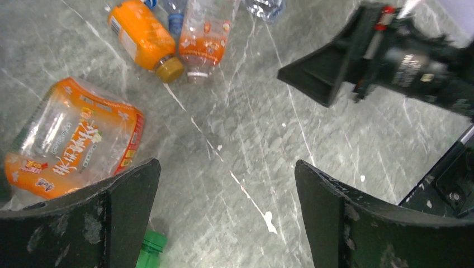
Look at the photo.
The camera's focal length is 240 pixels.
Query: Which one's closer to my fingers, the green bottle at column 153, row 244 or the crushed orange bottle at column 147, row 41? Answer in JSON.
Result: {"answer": "green bottle"}
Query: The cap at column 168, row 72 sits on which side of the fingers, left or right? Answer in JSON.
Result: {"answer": "left"}
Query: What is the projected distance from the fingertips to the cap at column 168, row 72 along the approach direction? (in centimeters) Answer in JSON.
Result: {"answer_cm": 20.3}
